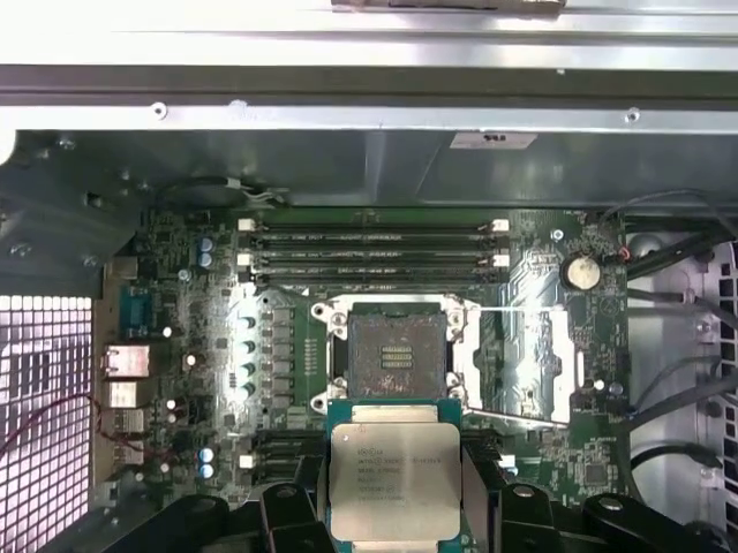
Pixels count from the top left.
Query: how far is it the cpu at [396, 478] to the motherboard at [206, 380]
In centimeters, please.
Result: 16.9 centimetres
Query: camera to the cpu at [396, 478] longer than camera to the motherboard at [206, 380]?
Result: no
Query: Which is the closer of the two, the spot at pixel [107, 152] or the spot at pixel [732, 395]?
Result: the spot at pixel [107, 152]
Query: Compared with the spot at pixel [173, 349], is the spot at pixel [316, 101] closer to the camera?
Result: yes
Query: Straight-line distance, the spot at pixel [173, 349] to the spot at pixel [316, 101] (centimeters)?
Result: 20.1 centimetres
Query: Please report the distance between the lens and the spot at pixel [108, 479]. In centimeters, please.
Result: 24.7 centimetres
